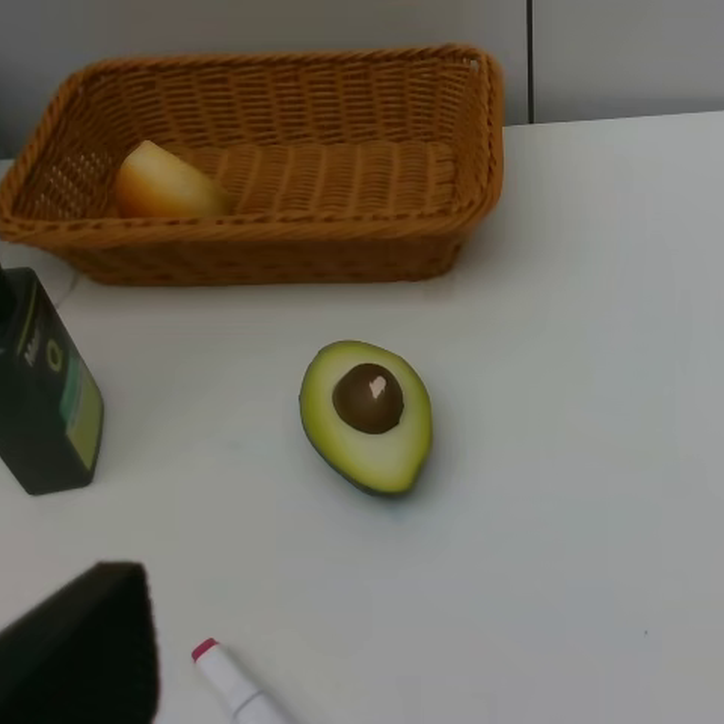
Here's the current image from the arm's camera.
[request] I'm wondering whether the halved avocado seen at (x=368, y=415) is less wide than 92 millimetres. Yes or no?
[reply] yes
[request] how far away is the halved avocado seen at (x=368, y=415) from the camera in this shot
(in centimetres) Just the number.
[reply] 44.0
